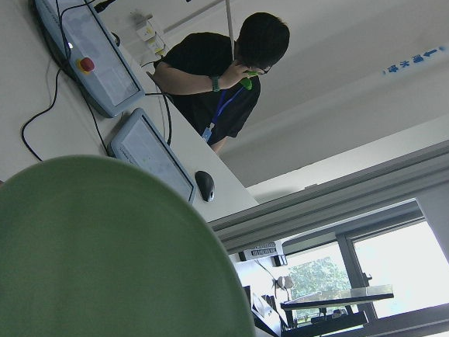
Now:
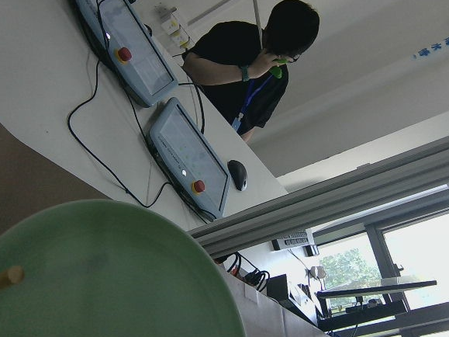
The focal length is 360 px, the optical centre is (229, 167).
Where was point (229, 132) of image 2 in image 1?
[198, 142]
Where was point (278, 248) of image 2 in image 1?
[244, 258]
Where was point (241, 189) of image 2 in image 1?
[208, 200]
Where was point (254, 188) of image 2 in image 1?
[222, 199]
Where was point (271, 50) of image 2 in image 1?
[241, 61]
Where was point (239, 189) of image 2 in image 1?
[205, 200]
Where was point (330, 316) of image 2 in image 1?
[296, 326]
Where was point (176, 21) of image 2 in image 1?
[152, 28]
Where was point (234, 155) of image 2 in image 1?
[202, 166]
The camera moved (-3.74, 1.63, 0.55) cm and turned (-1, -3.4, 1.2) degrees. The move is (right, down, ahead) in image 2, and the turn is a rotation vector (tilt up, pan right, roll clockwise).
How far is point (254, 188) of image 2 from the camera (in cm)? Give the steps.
Same point in image 1: (222, 199)
Lens distortion: small
Without the rotation = (222, 199) rotated by (1, 3.4, -1.2) degrees = (244, 193)
Shift in x = 244 - 254 = -10 px
Pixels from centre = 244 - 229 = 15 px
Depth = (focal length * move right - pixels from centre * move ahead) / shift = (360 * (-3.74) - 15 * 0.55) / (-10) = (-1346.4 - 8.25) / (-10) = -1354.65 / (-10) = 135.5 cm
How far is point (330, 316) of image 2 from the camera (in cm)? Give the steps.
Same point in image 1: (296, 326)
Lens distortion: small
Without the rotation = (296, 326) rotated by (1, 3.4, -1.2) degrees = (321, 319)
Shift in x = 321 - 330 = -9 px, too small to triangulate
Estimated depth ~ 135.0 cm
